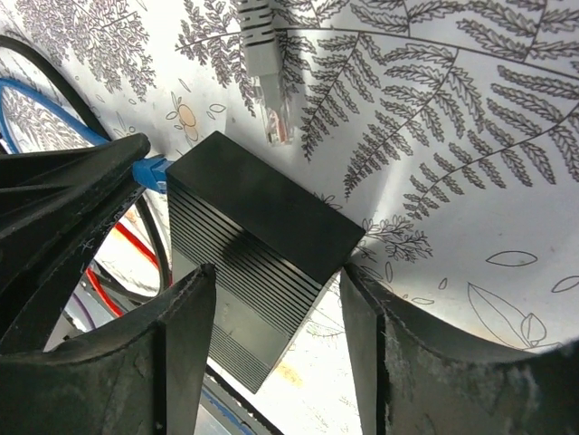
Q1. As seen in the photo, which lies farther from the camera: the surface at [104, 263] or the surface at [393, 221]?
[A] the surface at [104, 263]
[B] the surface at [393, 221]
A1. A

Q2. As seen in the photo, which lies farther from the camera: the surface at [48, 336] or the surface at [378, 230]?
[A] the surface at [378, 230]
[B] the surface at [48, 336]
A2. B

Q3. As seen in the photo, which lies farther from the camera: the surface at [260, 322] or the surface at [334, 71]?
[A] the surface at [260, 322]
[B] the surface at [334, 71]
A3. A

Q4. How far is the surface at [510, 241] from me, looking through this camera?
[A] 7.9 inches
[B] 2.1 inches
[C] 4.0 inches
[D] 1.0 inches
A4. C

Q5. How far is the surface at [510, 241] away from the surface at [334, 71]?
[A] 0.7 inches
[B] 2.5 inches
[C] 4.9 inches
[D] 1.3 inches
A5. B

